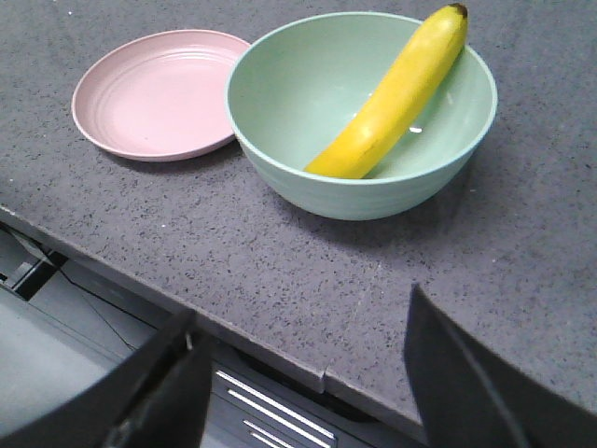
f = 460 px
> Should a centred tool travel towards or away from the right side of the frame to grab the banana?
Towards
> Shifting the gripper to the camera's right: is that moving closer to the banana?
Yes
